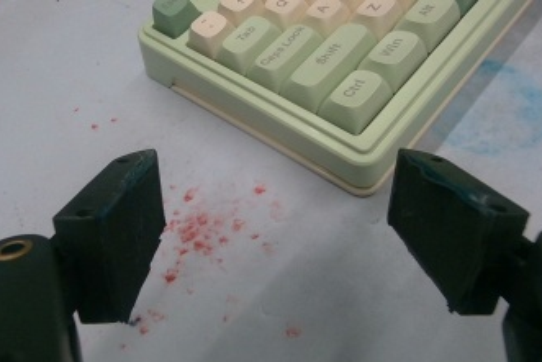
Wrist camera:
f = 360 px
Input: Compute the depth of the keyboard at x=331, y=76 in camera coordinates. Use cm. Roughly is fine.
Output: About 13 cm.
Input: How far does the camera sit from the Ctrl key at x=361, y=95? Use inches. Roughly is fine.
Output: About 5 in.
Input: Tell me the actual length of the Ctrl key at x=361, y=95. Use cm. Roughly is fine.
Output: About 2 cm.
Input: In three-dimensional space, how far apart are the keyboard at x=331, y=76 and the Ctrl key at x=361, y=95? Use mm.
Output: About 15 mm.
